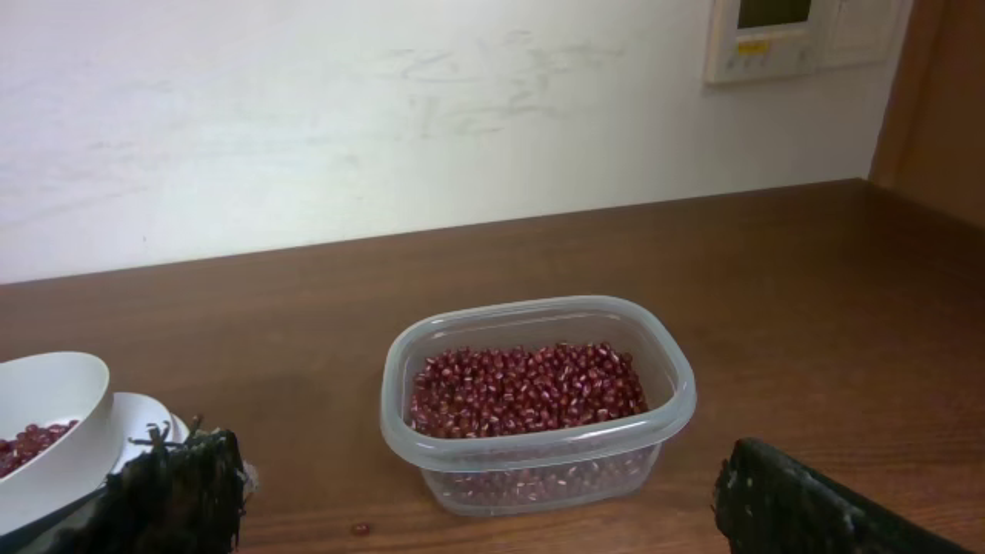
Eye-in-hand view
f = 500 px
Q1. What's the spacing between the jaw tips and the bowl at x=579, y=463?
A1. 17 centimeters

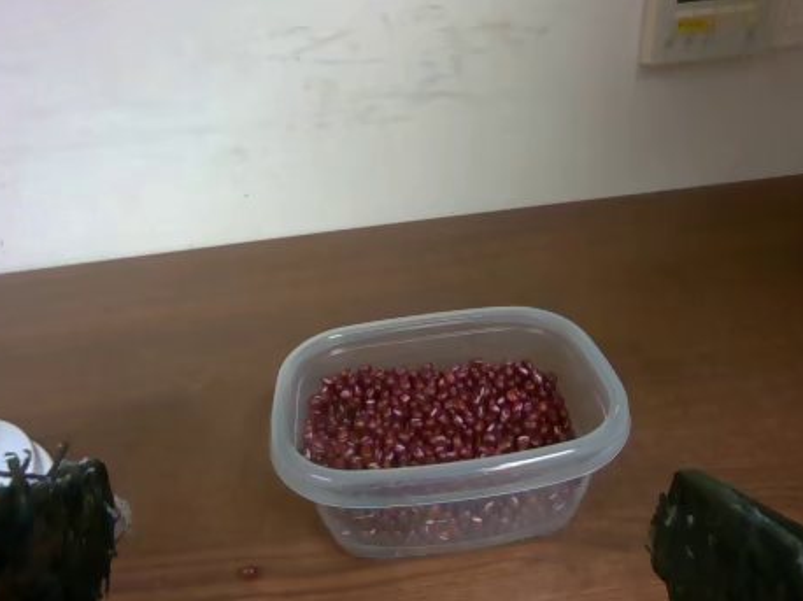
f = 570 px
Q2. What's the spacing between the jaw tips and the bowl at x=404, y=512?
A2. 16 centimeters

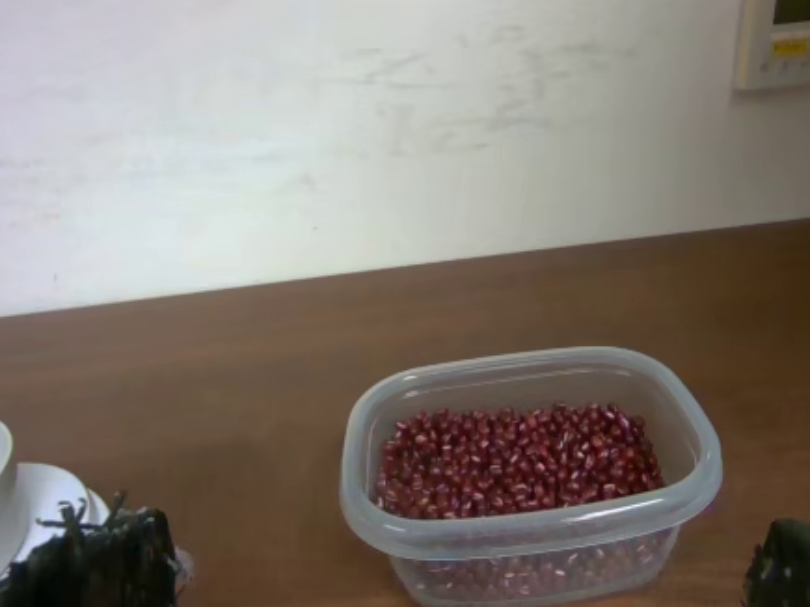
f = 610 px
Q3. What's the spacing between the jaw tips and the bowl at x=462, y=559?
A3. 14 centimeters

